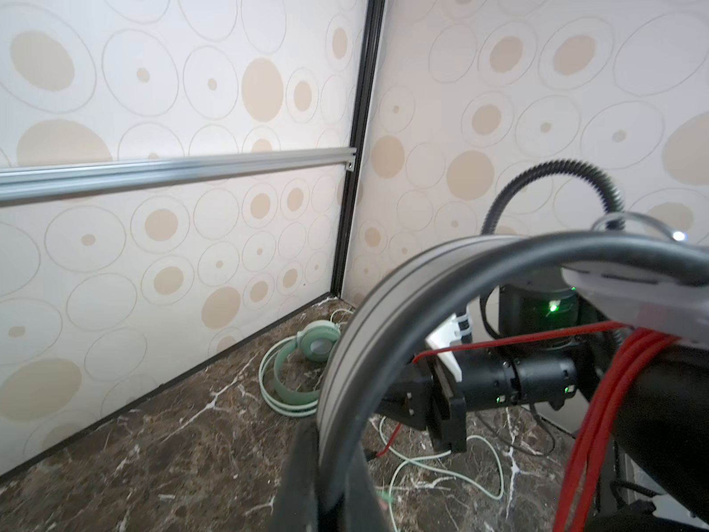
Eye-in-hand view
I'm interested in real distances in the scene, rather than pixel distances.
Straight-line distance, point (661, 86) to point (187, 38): 75.8 centimeters.
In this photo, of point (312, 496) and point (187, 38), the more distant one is point (187, 38).
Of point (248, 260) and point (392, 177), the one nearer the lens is point (248, 260).
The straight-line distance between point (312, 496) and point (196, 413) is 62.7 centimeters.
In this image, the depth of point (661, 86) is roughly 53.2 centimeters.
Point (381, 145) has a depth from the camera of 83.4 centimeters.
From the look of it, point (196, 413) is 55.8 centimeters from the camera.
